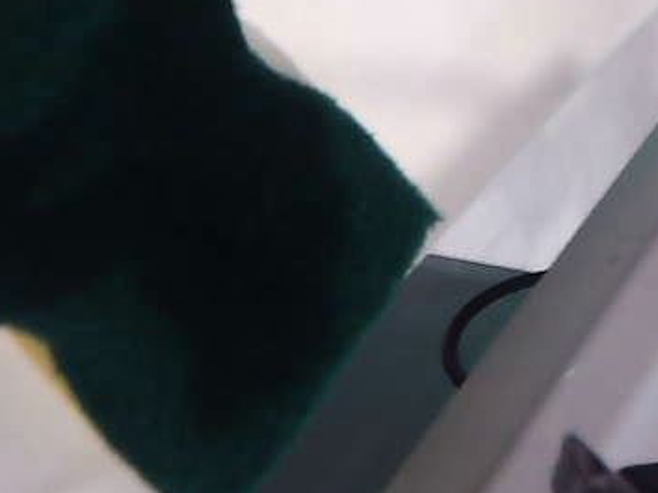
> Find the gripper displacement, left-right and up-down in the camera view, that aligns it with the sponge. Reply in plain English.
About 27 millimetres to the left and 20 millimetres up.
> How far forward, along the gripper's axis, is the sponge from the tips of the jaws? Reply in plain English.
About 37 millimetres, forward only.
